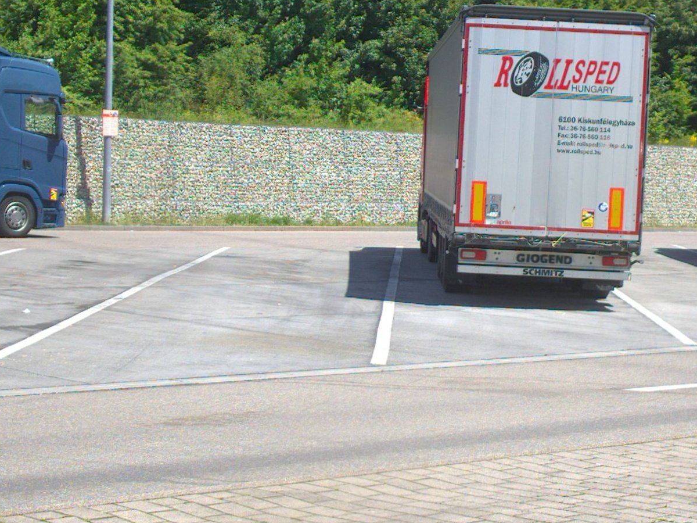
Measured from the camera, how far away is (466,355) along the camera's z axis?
66.5 ft

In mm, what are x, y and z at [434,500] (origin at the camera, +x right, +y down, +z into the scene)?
(405, 1116, 9374)

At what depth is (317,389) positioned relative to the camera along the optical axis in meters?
16.4

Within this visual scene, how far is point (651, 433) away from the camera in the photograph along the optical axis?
1305cm

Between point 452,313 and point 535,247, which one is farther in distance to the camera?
point 535,247

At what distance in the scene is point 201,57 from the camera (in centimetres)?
5391

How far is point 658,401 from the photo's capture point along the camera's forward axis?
15.4 meters

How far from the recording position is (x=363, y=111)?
58.2m

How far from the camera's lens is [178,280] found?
2947 cm

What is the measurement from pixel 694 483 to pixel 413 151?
46.2 m

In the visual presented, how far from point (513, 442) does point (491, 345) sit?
882cm

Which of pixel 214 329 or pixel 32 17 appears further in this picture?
pixel 32 17

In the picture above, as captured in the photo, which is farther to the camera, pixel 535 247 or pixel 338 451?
pixel 535 247

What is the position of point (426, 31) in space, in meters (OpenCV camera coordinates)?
(2.31, -6.80, 59.23)

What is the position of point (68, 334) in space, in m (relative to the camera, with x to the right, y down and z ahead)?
(-2.91, 0.75, 20.85)

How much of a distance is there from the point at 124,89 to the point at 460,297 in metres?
25.9

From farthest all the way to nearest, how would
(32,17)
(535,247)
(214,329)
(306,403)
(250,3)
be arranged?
(250,3) > (32,17) > (535,247) > (214,329) > (306,403)

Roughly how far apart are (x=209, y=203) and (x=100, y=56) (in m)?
4.82

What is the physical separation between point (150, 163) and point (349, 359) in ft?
101

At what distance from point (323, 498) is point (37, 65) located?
109 ft

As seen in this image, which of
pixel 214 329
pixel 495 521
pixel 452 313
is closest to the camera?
pixel 495 521

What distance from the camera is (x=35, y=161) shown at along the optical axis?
41.5 meters

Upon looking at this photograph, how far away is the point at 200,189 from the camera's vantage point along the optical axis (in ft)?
166
